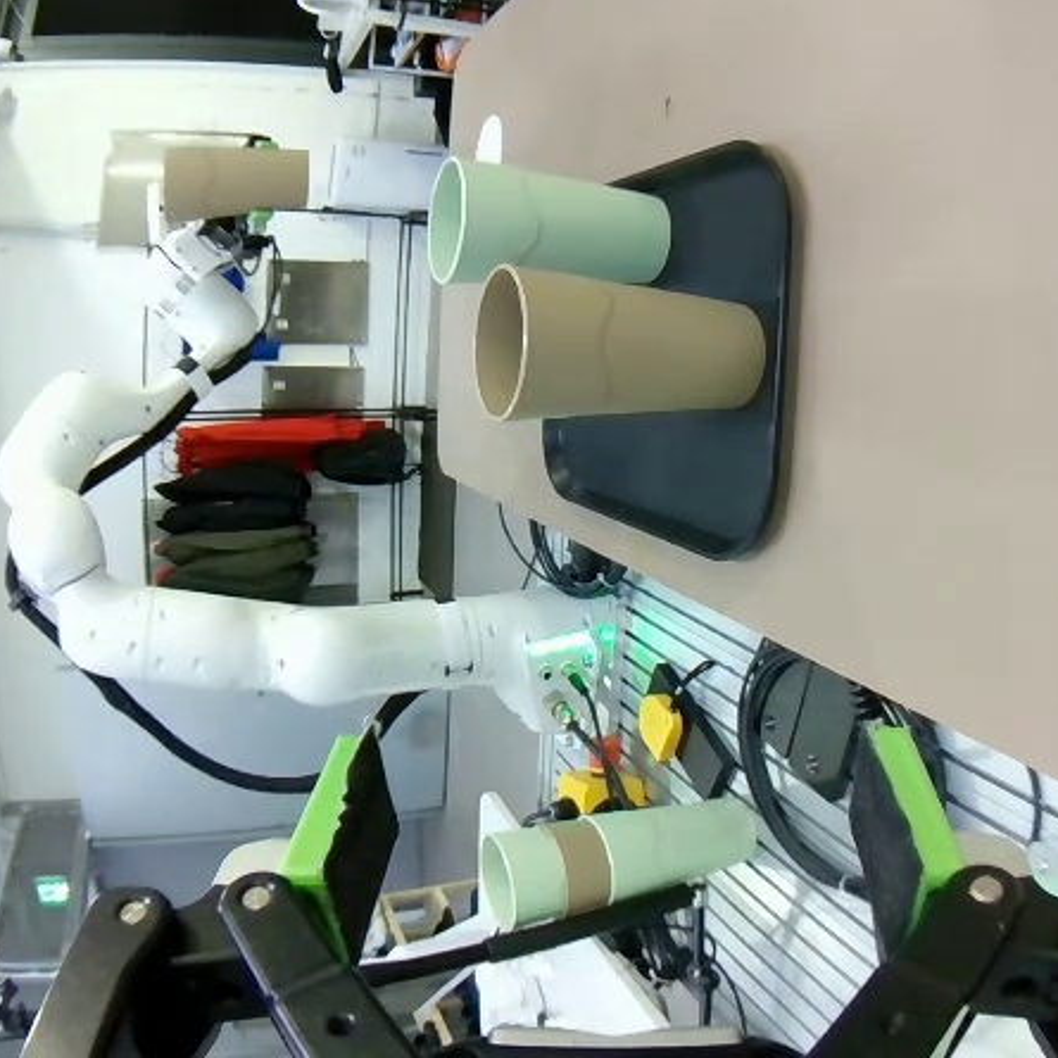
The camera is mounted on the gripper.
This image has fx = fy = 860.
* **required jaw opening for the tall tapered matte tan-brown cup located at x=571, y=345:** 71 millimeters.
* **the tall tapered matte tan-brown cup located at x=571, y=345 length estimate:** 170 millimeters.
* **the tray located at x=685, y=476 to the tall tapered matte tan-brown cup located at x=571, y=345 straight line:** 180 millimeters.
* **sensor-to-tray distance:** 589 millimeters.
* **more distant: the tall tapered matte tan-brown cup located at x=571, y=345 or the pale mint green cup located at x=495, y=215:** The pale mint green cup.
